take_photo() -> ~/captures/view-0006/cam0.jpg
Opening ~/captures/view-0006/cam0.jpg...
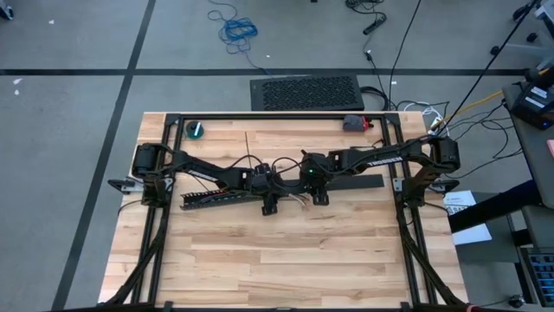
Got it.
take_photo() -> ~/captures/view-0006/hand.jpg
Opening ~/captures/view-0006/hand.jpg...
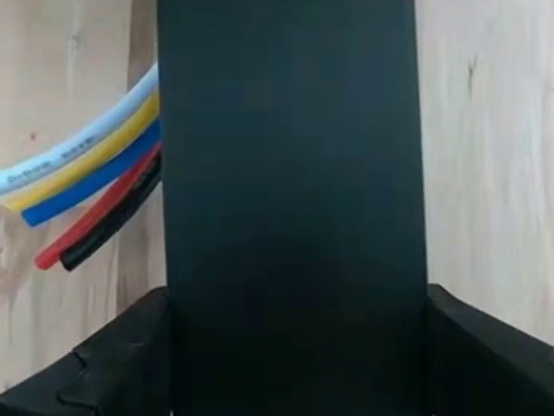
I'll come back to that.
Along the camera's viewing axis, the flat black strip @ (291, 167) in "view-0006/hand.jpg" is 9.3 cm out.
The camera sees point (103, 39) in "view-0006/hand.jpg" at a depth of 14.6 cm.
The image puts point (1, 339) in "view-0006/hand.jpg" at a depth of 13.9 cm.
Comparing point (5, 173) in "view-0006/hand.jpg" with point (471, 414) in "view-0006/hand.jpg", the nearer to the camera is point (471, 414) in "view-0006/hand.jpg".
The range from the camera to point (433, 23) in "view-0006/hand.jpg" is 16.0 cm.
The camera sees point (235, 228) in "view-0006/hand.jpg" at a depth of 9.2 cm.
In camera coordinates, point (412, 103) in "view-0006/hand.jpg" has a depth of 9.6 cm.
